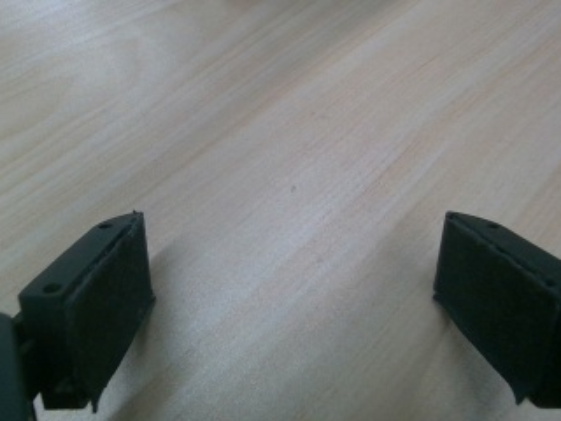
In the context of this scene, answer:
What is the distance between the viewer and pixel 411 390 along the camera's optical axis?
0.321 ft

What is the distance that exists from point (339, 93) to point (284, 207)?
0.053 meters

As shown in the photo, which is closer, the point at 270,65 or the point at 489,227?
the point at 489,227

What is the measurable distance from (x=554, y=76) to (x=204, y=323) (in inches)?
6.35

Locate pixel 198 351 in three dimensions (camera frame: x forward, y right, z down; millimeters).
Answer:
(99, -22, 37)

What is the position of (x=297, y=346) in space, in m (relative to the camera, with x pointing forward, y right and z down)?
(0.101, 0.004, 0.036)

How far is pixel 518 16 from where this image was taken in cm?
17.2

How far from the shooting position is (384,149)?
0.437 feet

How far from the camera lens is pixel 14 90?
0.137 metres

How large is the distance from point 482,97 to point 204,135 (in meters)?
0.105

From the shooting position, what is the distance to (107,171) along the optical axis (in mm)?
123

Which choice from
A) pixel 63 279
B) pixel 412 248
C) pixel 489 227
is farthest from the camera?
pixel 412 248

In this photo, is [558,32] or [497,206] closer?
[497,206]

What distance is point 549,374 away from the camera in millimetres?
65

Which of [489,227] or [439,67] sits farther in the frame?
[439,67]

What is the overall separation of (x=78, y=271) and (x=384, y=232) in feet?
0.284

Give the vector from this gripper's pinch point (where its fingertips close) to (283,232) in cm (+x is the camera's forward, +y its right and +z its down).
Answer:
(0.2, -0.2, -0.1)

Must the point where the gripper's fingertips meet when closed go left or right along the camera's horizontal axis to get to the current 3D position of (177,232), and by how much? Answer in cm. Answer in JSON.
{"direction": "left", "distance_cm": 3.3}

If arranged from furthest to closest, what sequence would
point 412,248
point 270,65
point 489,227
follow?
point 270,65 > point 412,248 > point 489,227

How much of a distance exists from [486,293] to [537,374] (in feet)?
0.052

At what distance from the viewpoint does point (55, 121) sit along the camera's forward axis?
0.431ft

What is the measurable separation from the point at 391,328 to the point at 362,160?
55 millimetres

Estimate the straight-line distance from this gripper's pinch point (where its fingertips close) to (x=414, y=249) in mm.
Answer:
38

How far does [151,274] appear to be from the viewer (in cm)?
10.7

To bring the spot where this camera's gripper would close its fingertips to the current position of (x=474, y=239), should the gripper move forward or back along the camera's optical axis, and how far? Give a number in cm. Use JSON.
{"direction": "back", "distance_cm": 3.4}

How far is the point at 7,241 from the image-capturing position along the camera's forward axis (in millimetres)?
109

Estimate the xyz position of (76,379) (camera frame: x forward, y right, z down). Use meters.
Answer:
(0.060, -0.034, 0.028)
